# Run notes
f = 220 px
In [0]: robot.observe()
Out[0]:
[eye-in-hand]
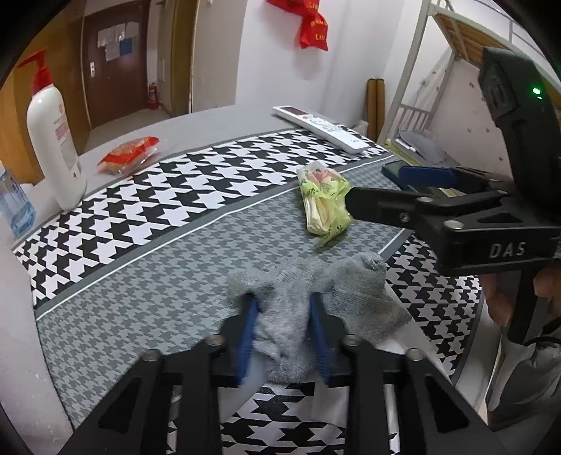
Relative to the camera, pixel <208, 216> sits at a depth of 175 mm.
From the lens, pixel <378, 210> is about 101 mm away.
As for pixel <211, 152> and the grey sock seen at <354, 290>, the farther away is pixel <211, 152>.
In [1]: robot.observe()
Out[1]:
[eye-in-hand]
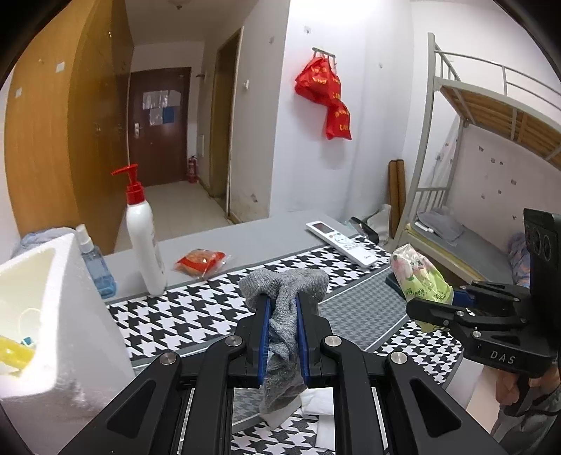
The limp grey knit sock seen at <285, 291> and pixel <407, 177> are 2468 mm apart.
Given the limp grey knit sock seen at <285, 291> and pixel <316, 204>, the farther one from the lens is pixel <316, 204>.
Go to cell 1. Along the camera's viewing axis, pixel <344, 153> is 1547 mm out.
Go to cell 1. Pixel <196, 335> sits 251 mm from the camera.
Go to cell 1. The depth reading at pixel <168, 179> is 3223 mm.
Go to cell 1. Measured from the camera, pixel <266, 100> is 1198 mm away.
